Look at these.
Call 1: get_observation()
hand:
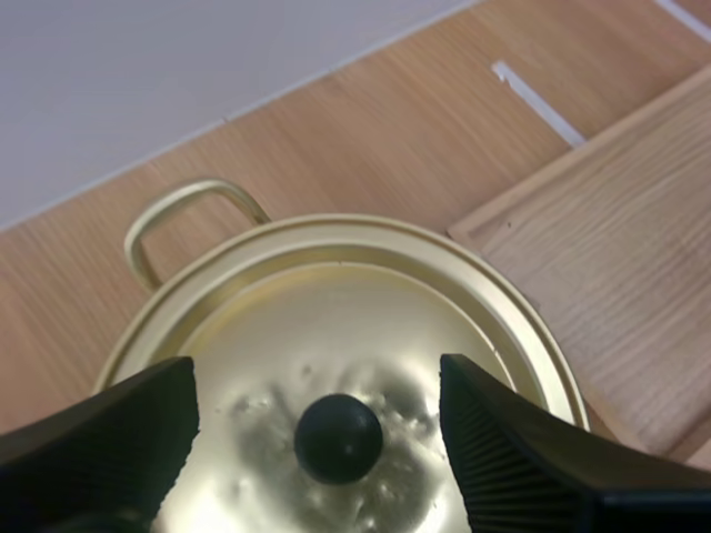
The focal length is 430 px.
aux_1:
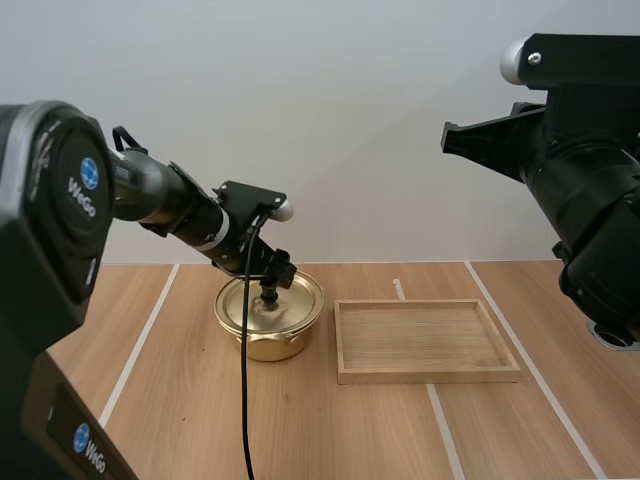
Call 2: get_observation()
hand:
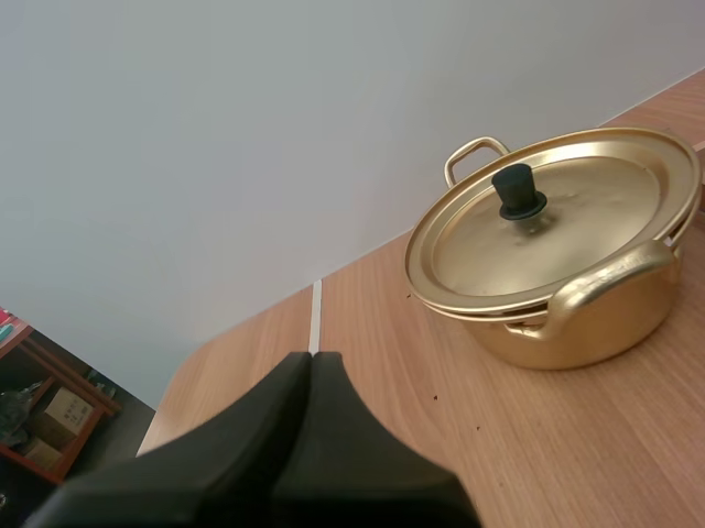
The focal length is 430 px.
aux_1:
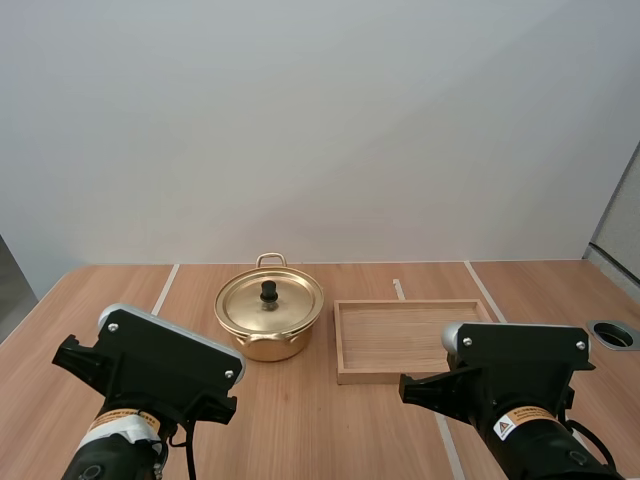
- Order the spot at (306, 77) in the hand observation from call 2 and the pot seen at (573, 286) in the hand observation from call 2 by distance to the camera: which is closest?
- The pot seen at (573, 286) in the hand observation from call 2, it seems.
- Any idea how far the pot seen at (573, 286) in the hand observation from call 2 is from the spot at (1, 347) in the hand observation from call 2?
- About 1995 mm.
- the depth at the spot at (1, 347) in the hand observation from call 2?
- Maybe 1557 mm.
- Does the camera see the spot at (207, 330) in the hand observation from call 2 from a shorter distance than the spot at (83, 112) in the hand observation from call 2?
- No.
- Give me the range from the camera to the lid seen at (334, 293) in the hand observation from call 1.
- It's about 170 mm away.
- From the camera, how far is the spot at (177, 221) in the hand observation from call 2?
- I'd say 468 mm.
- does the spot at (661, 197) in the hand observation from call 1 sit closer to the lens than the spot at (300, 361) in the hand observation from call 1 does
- No.
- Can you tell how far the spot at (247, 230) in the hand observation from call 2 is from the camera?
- It's 479 mm away.
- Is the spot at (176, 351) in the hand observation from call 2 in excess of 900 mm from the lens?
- No.
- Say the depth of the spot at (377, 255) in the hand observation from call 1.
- Somewhere near 175 mm.
